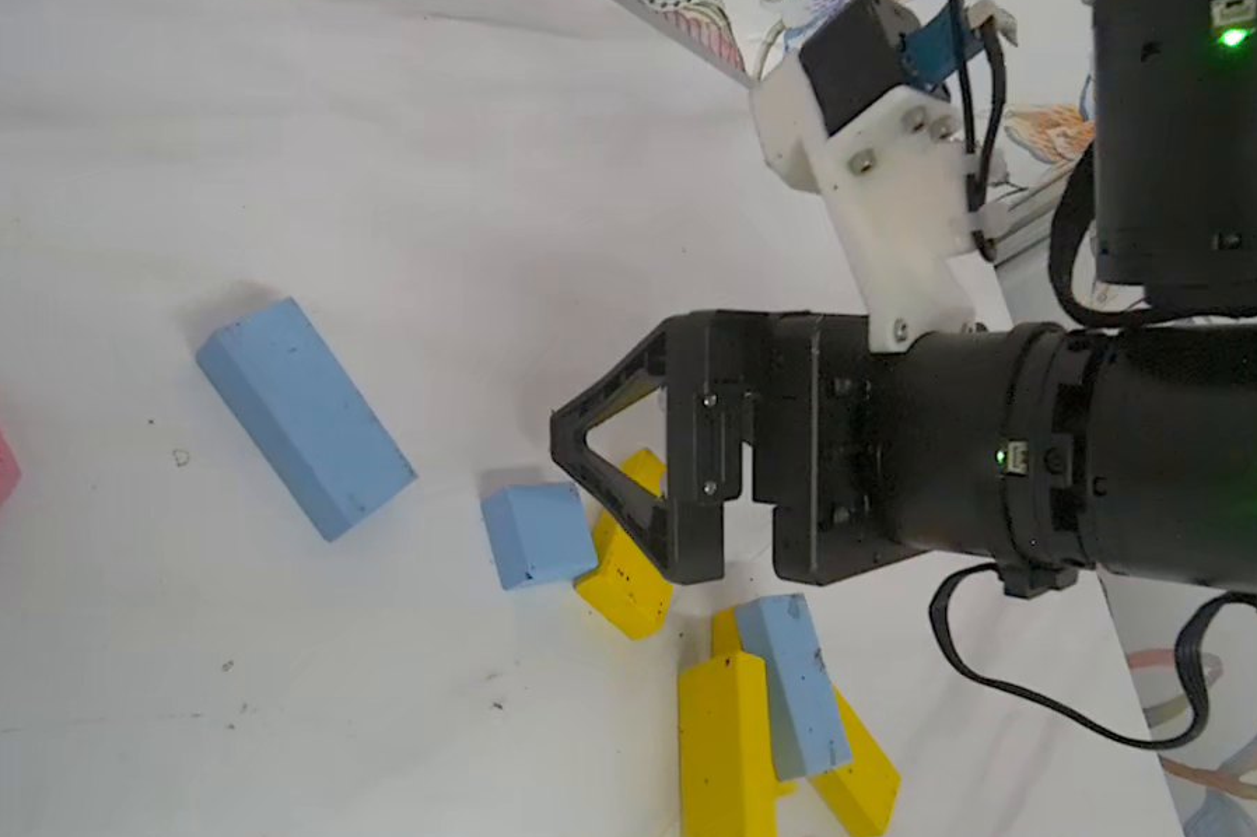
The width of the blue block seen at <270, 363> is 2.9 cm.
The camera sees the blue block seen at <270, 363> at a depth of 25.5 cm.
